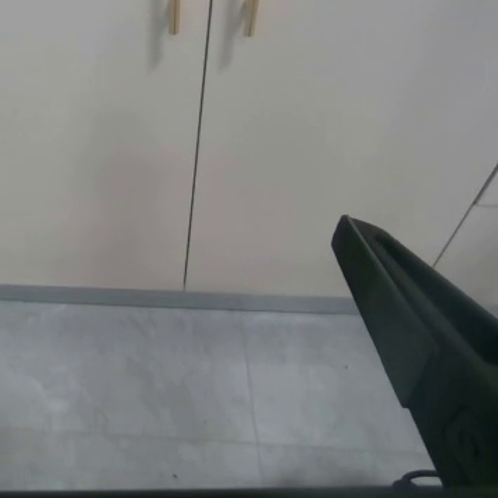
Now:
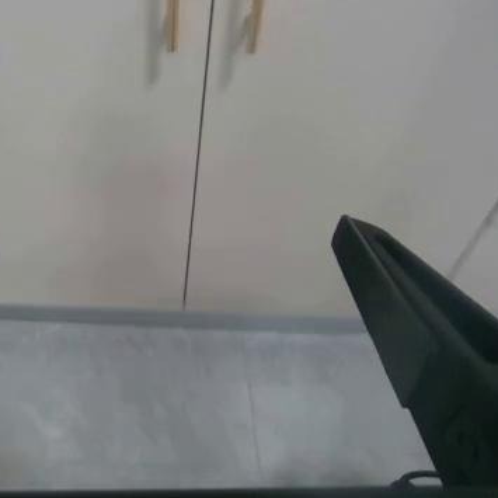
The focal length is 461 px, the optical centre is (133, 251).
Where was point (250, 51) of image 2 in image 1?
[248, 34]
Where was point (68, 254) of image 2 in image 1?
[72, 234]
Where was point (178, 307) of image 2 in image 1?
[179, 288]
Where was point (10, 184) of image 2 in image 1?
[18, 165]
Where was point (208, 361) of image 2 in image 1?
[207, 340]
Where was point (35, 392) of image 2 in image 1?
[41, 369]
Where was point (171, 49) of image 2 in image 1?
[173, 32]
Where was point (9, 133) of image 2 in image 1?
[17, 115]
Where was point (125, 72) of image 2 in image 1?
[129, 55]
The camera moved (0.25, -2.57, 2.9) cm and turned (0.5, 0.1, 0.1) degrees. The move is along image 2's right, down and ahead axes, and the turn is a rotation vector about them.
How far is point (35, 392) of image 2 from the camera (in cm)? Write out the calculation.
Match in image 1: (41, 369)
Lens distortion: small
Corrected for the turn = (41, 369) rotated by (-0.5, -0.1, -0.1) degrees = (40, 374)
Shift in y = 374 - 392 = -18 px
Pixels from centre = 374 - 251 = 123 px
Depth = (focal length × move down - pixels from centre × move ahead) / shift = (461 × (-2.57) - 123 × 2.9) / (-18) = (-1184.77 - 356.7) / (-18) = -1541.47 / (-18) = 85.6 cm
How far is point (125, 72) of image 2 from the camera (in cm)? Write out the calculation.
Match in image 1: (129, 55)
Lens distortion: small
Corrected for the turn = (129, 55) rotated by (-0.5, -0.1, -0.1) degrees = (128, 60)
Shift in y = 60 - 72 = -12 px
Pixels from centre = 60 - 251 = -191 px
Depth = (focal length × move down - pixels from centre × move ahead) / shift = (461 × (-2.57) - (-191) × 2.9) / (-12) = (-1184.77 - (-553.9)) / (-12) = -630.87 / (-12) = 52.6 cm
